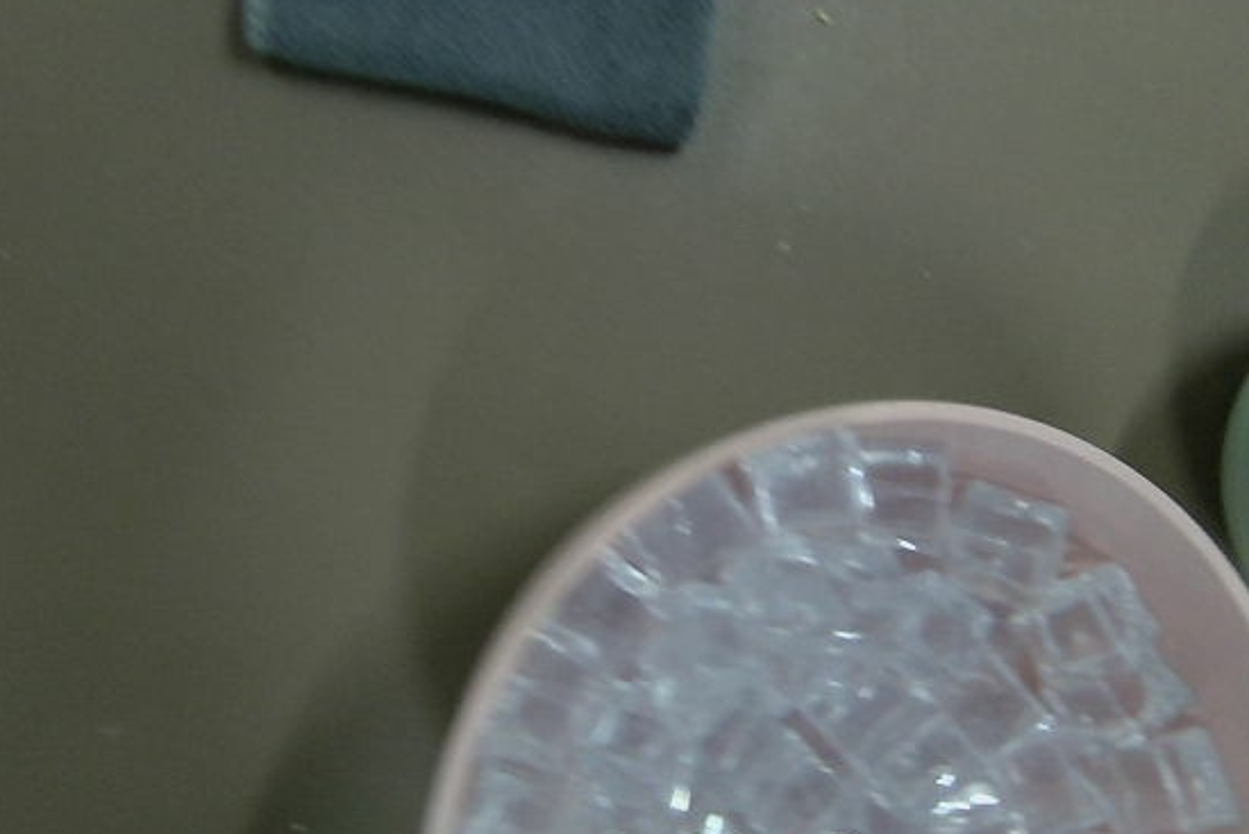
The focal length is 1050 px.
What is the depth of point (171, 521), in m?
0.276
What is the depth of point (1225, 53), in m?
0.343
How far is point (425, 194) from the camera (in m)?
0.288
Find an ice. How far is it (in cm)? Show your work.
Position in the image: (1002, 537)
Edge pixels: (947, 528), (1059, 565)
Size in the image = √((1059 - 947)² + (565 - 528)²) = 118 px
Real size ≈ 3.0 cm
Depth = focal length · real size / size in the image = 1050 · 3.0 / 118 = 26.7 cm
